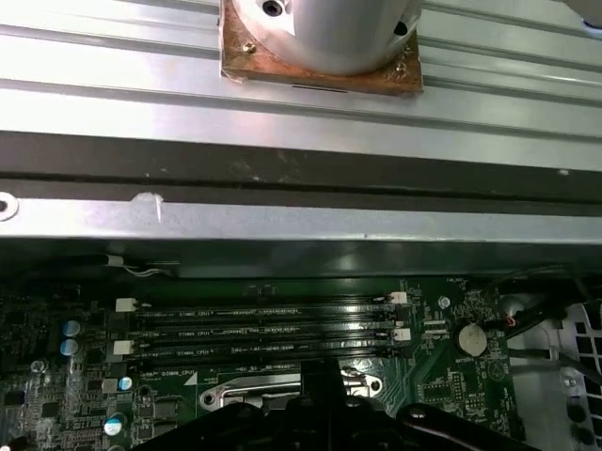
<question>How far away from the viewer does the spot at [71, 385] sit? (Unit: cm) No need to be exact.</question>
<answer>18 centimetres.</answer>
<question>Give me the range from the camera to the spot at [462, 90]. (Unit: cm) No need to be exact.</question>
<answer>32 centimetres.</answer>
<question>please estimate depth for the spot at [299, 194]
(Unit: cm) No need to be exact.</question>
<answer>7 centimetres.</answer>
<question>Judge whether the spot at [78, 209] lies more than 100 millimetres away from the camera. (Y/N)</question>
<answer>N.</answer>
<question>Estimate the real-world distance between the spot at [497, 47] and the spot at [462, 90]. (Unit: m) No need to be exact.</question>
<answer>0.07 metres.</answer>
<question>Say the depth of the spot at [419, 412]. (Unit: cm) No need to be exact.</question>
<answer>10 centimetres.</answer>
